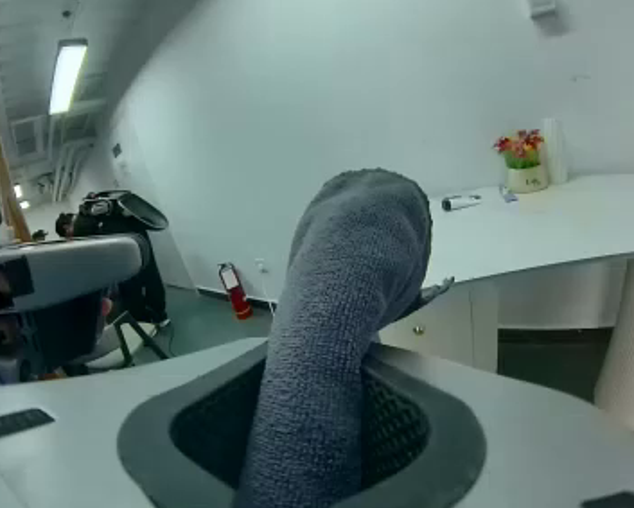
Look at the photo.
Assess if the grey-blue knitted cloth at (331, 347) is at a larger distance from the camera than the point at (128, 331).
no

Assess if the point at (193, 121) is at a larger distance from the camera than the point at (466, 78).
yes

Assess if the point at (387, 273) is at a larger distance from the camera than the point at (236, 144).
no

